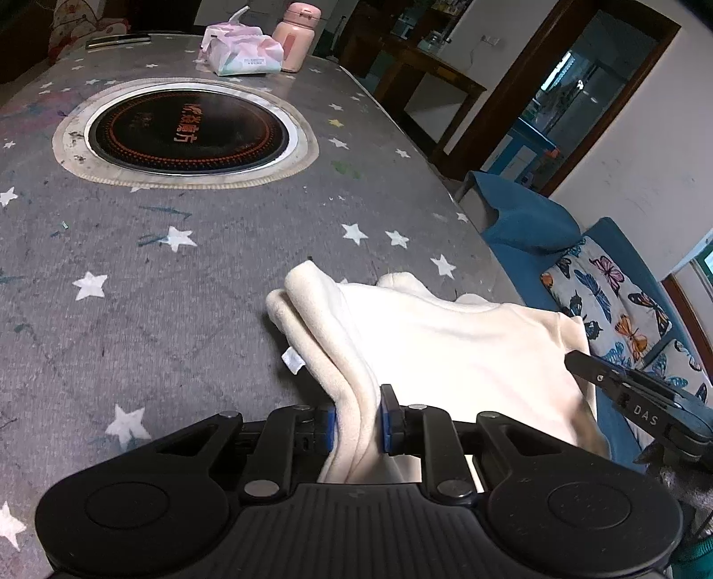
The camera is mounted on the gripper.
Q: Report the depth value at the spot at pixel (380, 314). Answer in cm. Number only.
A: 19
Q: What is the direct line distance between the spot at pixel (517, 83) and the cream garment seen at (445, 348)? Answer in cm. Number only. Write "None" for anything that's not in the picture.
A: 242
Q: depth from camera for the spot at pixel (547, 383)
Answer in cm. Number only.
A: 22
